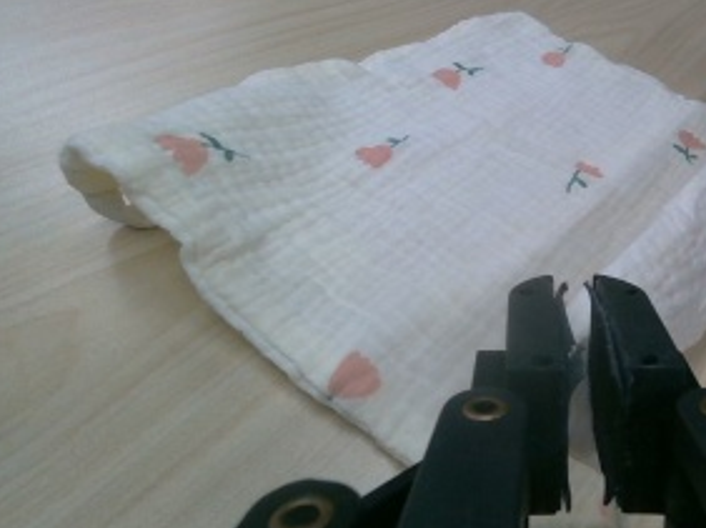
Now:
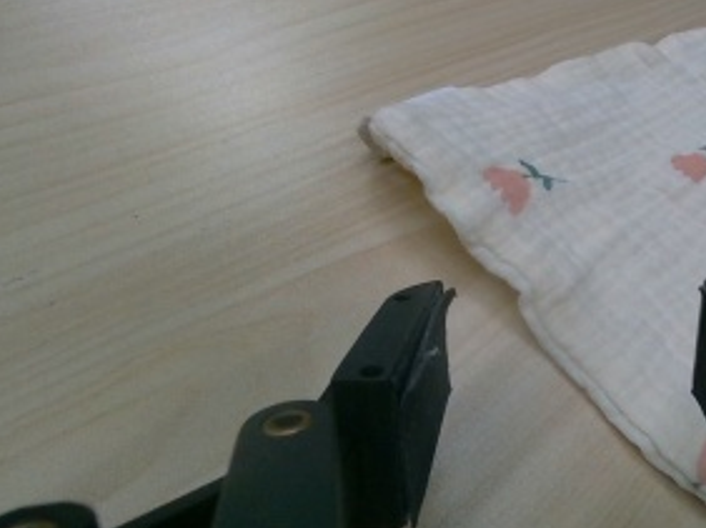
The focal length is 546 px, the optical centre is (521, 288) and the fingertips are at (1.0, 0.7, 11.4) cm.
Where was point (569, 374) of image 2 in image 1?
[227, 320]
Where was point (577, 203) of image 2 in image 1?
[257, 180]
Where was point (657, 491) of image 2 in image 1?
[301, 411]
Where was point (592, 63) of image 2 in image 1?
[291, 73]
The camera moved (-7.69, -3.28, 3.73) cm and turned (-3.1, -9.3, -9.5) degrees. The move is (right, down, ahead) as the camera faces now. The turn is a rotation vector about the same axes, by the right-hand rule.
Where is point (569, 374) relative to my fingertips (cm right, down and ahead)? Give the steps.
Match in image 1: (227, 320)
Lens distortion: small
With the camera's turn undone = (227, 320) rotated by (3.1, 9.3, 9.5) degrees = (334, 251)
Parallax in x = 334 - 569 = -235 px
Pixels from centre = 334 - 521 = -187 px
Depth = (focal length * move right - pixels from centre * move ahead) / parallax = (546 * (-7.69) - (-187) * 3.73) / (-235) = (-4198.74 - (-697.51)) / (-235) = -3501.23 / (-235) = 14.9 cm
Right of the camera = (x - centre x) * depth / focal length = (569 - 521) * 14.9 / 546 = 1.3 cm
Down from the camera = (y - centre y) * depth / focal length = (374 - 288) * 14.9 / 546 = 2.3 cm
From the fingertips = (right, down, depth) - fingertips = (1.3, 2.3, 14.9) - (1.0, 0.7, 11.4) = (0.3, 1.6, 3.5) cm
Between the fingers? no
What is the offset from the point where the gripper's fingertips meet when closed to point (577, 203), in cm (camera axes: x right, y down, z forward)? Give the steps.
Match in image 1: (257, 180)
Lens distortion: small
With the camera's turn undone = (257, 180) rotated by (3.1, 9.3, 9.5) degrees = (378, 123)
Parallax in x = 378 - 577 = -199 px
Pixels from centre = 378 - 521 = -143 px
Depth = (focal length * move right - pixels from centre * move ahead) / parallax = (546 * (-7.69) - (-143) * 3.73) / (-199) = (-4198.74 - (-533.39)) / (-199) = -3665.35 / (-199) = 18.4 cm
Right of the camera = (x - centre x) * depth / focal length = (577 - 521) * 18.4 / 546 = 1.9 cm
Down from the camera = (y - centre y) * depth / focal length = (203 - 288) * 18.4 / 546 = -2.9 cm
From the fingertips = (right, down, depth) - fingertips = (1.9, -2.9, 18.4) - (1.0, 0.7, 11.4) = (0.9, -3.6, 7.0) cm
Between the fingers? no
